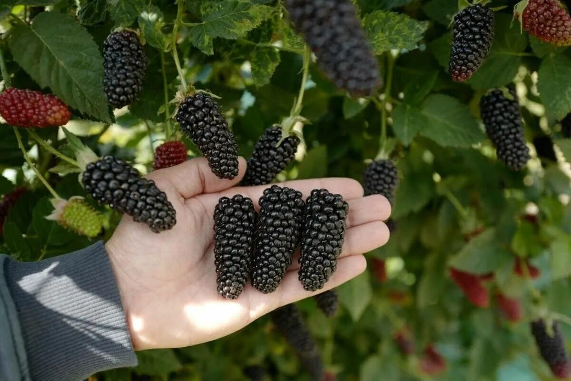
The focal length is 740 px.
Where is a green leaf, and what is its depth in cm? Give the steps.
Position in the image: (63, 61)
Edge pixels: (19, 23), (109, 122)
Size in the image = sqrt((109 - 19)^2 + (122 - 23)^2) = 134 px
Physical size: about 7.3 cm
Distance from the camera = focal length * physical size / size in the image = 740 * 7.3 / 134 = 40.3 cm
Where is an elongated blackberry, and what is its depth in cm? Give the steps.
Position in the image: (276, 236)
Edge pixels: (263, 292), (286, 188)
Size in the image = sqrt((286 - 263)^2 + (292 - 188)^2) = 107 px
Physical size: about 6.3 cm
Distance from the camera = focal length * physical size / size in the image = 740 * 6.3 / 107 = 43.6 cm
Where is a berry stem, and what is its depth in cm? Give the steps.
Position in the image: (32, 165)
Edge pixels: (12, 126), (57, 198)
Size in the image = sqrt((57 - 12)^2 + (198 - 126)^2) = 85 px
Physical size: about 4.8 cm
Distance from the camera = focal length * physical size / size in the image = 740 * 4.8 / 85 = 41.8 cm
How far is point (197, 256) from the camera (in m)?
0.47
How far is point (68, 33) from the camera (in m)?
0.41
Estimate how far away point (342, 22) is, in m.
0.33
